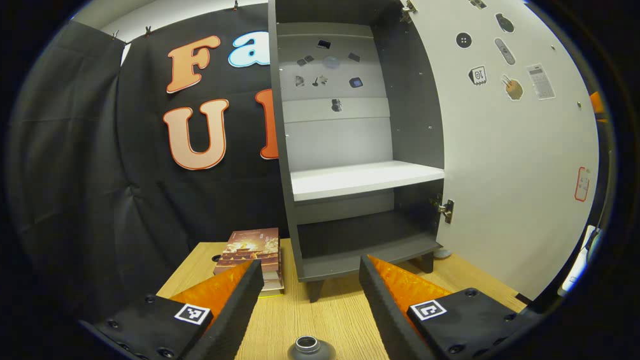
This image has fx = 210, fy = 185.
1. Give me the depth of the surface at 167,51. [cm] Number only.
59.9
2. I'm trying to figure out if the surface at 365,83 or the surface at 151,157 is closer to the camera. Which?
surface at 365,83
3. Checking: how far is the surface at 178,94 from my camera right now, in cm? Number only.
66.8
4. Give me the range from the camera to the surface at 235,44. [cm] Number only.
67.5
5. Depth estimate for the surface at 156,250, please. [cm] Number only.
69.0
6. Give me the depth of the surface at 389,204. [cm] Number only.
68.3
